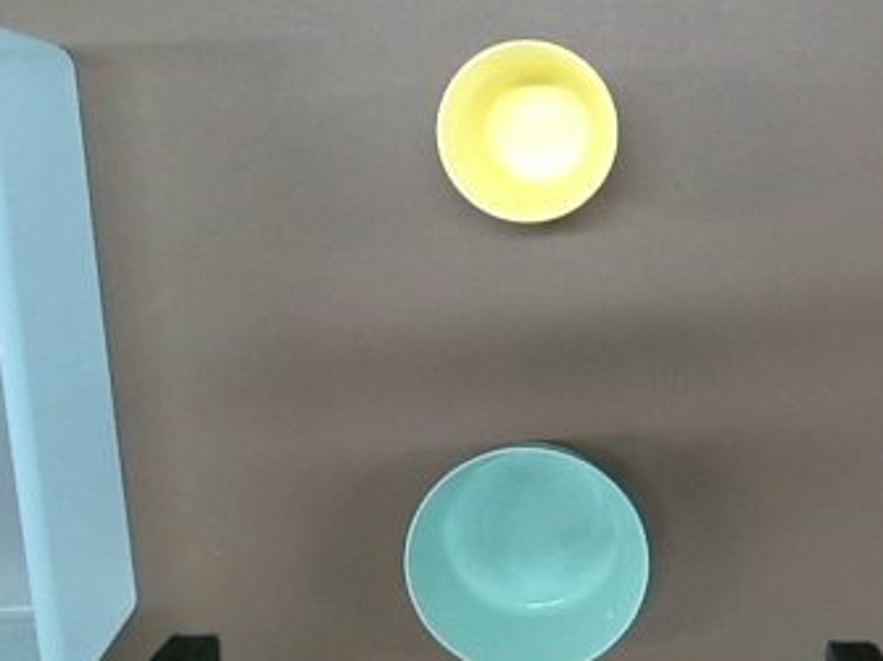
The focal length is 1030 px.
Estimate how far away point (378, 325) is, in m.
0.531
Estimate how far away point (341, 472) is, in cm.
54.3
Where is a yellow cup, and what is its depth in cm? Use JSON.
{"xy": [528, 130], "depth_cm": 50.9}
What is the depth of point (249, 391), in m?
0.536
